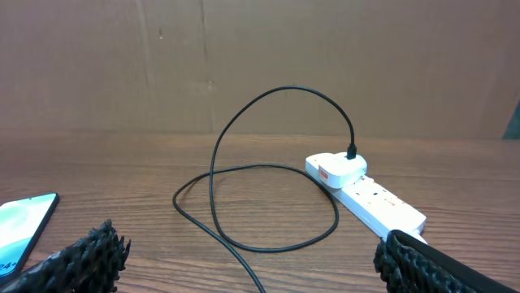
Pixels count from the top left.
Is the phone to your left, gripper-wise? Answer: Yes
If we only count the gripper's forward direction, how far is the phone from the fingertips? A rough figure will do. Answer: About 23 centimeters, forward only.
